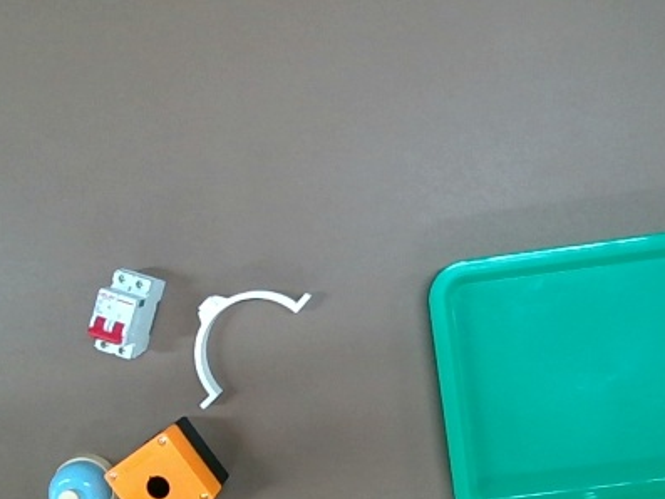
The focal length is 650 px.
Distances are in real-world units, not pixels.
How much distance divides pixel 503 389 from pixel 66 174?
47.8 cm

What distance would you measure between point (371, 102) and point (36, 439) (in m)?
0.48

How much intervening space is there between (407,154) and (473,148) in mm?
62

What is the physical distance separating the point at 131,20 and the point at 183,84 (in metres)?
0.08

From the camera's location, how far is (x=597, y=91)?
0.61 m

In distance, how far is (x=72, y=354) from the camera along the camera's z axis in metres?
0.66

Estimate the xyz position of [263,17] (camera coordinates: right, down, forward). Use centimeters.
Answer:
(-6.5, -22.1, 63.9)

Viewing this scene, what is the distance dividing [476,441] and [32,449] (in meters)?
0.45

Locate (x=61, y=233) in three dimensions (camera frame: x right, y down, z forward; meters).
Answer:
(-0.269, -0.015, 0.658)

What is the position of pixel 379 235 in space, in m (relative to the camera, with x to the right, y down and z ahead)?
(0.046, -0.013, 0.628)

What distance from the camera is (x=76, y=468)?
62.0 cm

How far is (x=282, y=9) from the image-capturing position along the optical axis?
25.08 inches

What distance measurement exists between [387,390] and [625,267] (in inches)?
10.09

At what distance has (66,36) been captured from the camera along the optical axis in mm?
657

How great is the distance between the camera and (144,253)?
2.132 ft

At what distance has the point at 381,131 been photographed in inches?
24.71

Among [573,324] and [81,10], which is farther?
[81,10]

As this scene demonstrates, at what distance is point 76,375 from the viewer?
0.66 metres

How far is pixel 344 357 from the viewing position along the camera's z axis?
63.1 centimetres

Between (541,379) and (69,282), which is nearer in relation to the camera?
(541,379)

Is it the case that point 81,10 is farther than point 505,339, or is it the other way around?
point 81,10
